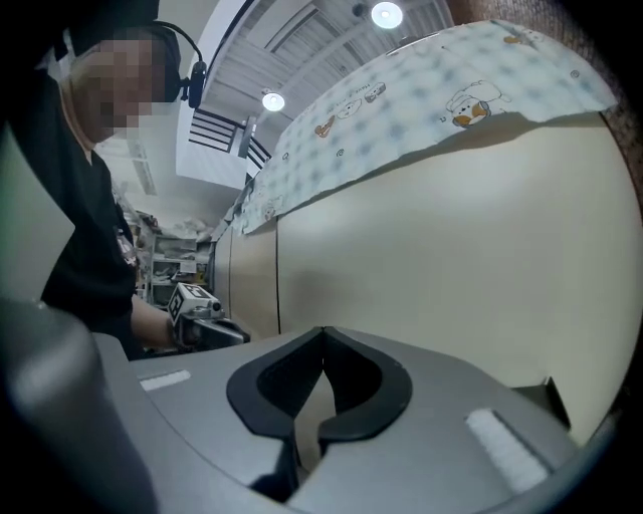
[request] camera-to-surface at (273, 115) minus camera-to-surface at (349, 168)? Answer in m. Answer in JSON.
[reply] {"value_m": 2.786}
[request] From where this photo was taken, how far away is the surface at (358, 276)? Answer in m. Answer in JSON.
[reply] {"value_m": 0.284}
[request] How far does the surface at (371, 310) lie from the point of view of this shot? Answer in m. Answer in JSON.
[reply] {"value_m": 0.258}
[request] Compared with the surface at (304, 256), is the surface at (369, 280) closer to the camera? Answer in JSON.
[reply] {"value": true}
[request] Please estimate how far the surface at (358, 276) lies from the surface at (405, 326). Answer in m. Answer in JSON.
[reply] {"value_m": 0.121}
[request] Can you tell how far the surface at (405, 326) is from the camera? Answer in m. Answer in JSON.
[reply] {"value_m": 0.212}
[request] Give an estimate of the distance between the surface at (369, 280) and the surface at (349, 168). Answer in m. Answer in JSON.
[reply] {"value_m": 0.237}
